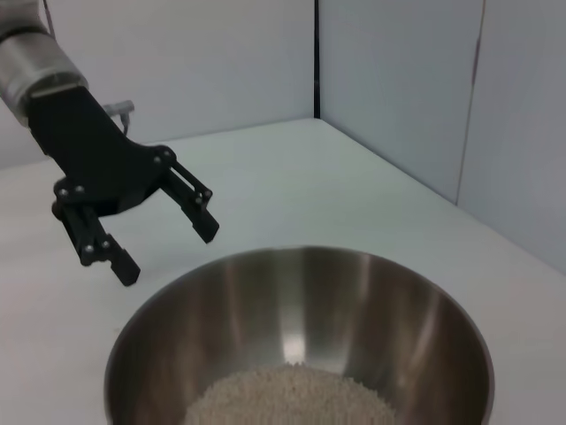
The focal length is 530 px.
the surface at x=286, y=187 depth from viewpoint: 0.715 meters
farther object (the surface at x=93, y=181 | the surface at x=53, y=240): the surface at x=53, y=240
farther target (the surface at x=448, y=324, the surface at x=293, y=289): the surface at x=293, y=289
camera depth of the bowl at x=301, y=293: 0.434 meters
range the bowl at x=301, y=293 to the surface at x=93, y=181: 0.180 meters
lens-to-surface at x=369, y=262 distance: 0.412 meters
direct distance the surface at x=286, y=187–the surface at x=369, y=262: 0.319 meters
